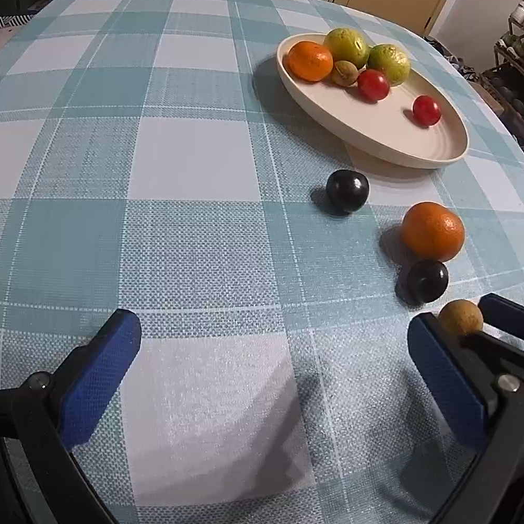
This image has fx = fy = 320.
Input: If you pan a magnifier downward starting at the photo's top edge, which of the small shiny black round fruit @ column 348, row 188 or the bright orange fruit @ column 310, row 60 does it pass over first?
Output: The bright orange fruit
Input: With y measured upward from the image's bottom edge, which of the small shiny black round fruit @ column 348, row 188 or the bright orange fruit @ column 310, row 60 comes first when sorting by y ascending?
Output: The small shiny black round fruit
